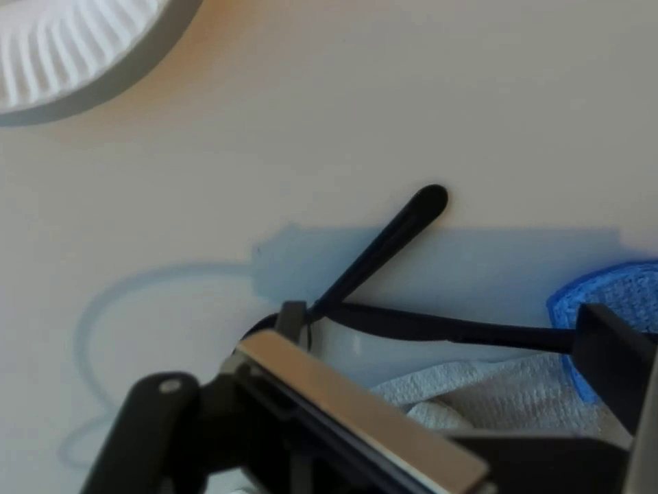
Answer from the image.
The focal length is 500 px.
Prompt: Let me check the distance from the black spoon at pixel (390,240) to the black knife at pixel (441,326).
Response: around 54 millimeters

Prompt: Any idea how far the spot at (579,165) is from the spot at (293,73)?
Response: around 141 millimeters

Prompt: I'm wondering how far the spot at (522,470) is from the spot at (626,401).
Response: around 58 millimeters

